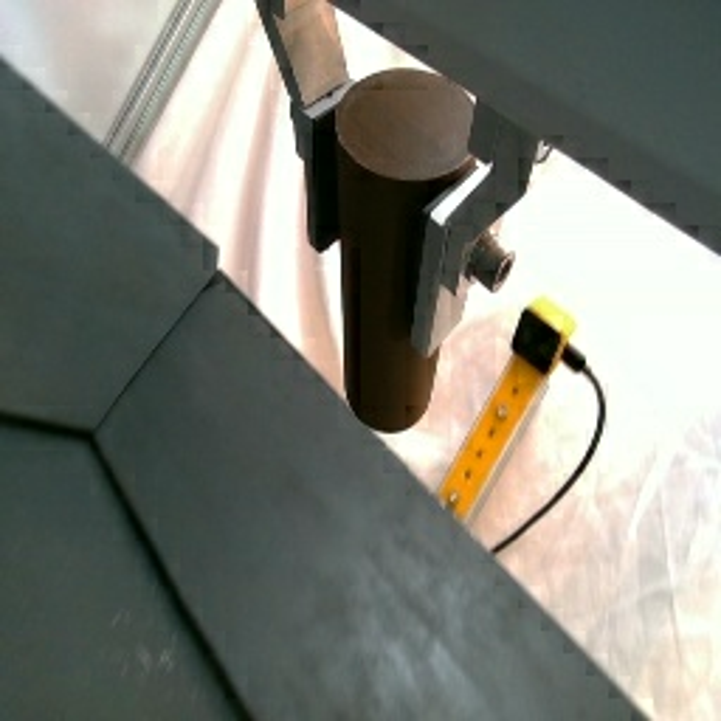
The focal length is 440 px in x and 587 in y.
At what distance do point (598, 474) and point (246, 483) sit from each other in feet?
1.09

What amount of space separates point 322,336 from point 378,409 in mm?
402

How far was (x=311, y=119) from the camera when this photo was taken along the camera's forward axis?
0.412 ft

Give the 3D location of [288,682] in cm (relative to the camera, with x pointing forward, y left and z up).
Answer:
(28.5, 4.1, -15.6)

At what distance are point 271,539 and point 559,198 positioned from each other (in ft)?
1.44

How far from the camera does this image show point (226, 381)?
1.431 ft

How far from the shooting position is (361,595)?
0.33m

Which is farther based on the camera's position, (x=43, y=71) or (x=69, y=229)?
(x=43, y=71)

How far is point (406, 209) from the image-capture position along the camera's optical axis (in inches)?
4.57

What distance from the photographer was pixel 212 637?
0.970ft

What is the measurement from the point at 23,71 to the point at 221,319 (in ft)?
1.76

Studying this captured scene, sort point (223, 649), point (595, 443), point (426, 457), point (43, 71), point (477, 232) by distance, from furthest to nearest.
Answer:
point (43, 71), point (426, 457), point (595, 443), point (223, 649), point (477, 232)

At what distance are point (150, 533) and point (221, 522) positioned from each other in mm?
52

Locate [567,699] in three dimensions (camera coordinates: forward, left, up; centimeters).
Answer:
(30.5, -15.1, -17.6)

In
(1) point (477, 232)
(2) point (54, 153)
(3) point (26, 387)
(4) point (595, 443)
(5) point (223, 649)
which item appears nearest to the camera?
(1) point (477, 232)

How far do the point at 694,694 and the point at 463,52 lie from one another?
1.315 ft

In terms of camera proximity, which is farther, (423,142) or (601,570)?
(601,570)

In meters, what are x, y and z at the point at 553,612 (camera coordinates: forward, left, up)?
(0.401, -0.185, -0.171)

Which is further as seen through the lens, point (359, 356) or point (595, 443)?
point (595, 443)

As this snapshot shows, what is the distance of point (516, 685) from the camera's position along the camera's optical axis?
305 millimetres

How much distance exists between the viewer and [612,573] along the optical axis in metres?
0.38

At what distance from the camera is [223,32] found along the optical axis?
2.604ft

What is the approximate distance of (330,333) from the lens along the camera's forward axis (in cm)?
56.5
